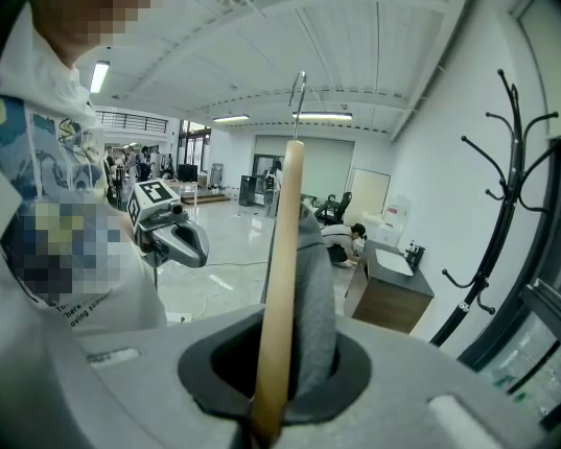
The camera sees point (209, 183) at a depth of 223.8 inches.
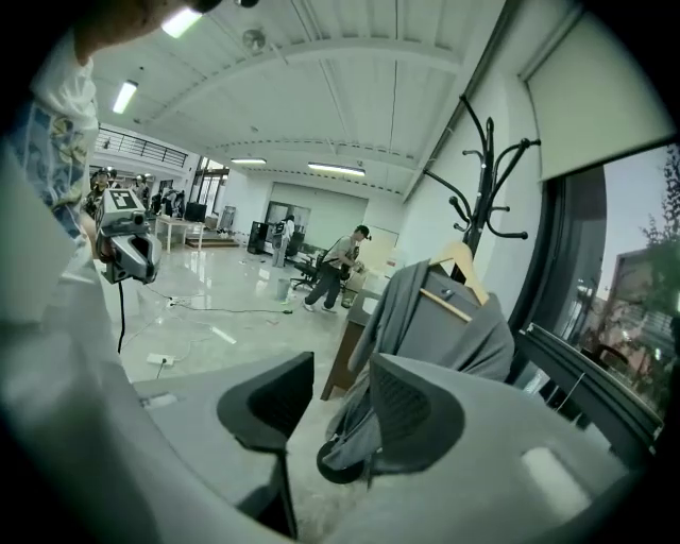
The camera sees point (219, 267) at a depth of 113.6 inches.
